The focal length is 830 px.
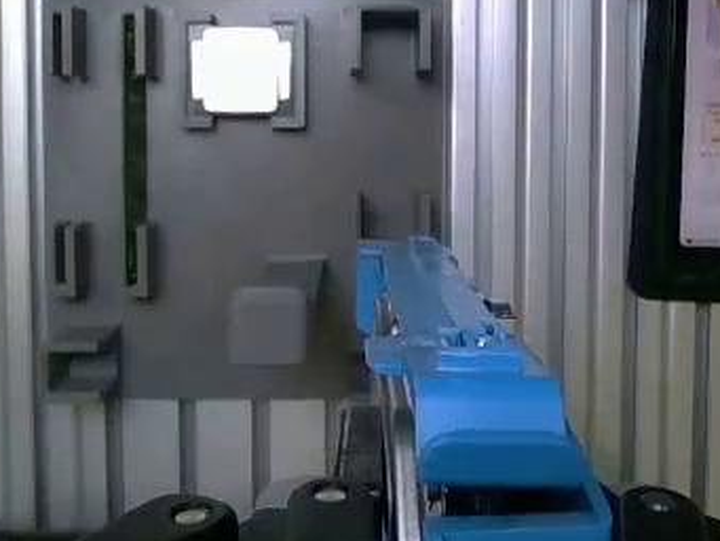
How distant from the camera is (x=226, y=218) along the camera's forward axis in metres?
0.44

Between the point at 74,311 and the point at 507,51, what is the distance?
0.875ft

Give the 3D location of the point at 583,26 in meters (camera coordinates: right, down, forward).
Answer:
(0.119, -0.130, 0.427)

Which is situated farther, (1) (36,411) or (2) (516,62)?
(1) (36,411)

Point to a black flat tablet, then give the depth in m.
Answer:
(661, 134), 0.422 m

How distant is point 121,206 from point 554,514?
345 mm

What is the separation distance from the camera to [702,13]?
41.0 centimetres

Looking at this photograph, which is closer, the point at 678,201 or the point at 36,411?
the point at 678,201

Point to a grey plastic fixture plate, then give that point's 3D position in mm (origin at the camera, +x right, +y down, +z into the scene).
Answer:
(102, 168), at (-135, -54, 432)

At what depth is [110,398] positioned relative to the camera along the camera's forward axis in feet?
1.50

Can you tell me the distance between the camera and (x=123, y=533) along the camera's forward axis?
10.0cm

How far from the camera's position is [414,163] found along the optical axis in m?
0.43

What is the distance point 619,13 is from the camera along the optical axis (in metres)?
0.43

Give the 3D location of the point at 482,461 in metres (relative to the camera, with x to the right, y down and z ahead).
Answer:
(0.015, 0.023, 0.104)

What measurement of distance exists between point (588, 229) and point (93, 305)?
266mm

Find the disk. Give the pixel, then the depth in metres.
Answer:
[408,527], 0.106 metres

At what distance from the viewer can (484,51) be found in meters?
0.43

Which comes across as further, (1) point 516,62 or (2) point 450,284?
(1) point 516,62

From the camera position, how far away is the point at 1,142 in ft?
1.43

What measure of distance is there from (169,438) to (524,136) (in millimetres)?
251
